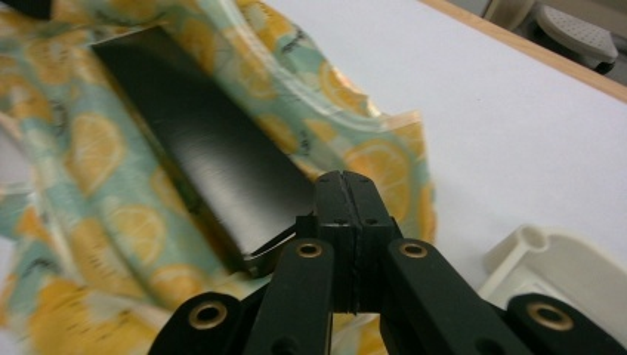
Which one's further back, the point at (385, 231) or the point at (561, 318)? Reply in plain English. Probably the point at (385, 231).
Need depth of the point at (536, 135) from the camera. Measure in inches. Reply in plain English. Estimated at 10.7 inches.
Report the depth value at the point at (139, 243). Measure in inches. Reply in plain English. About 5.9 inches.
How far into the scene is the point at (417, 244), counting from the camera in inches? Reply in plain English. That's 2.8 inches.
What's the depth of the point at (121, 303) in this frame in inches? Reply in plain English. Close to 5.3 inches.
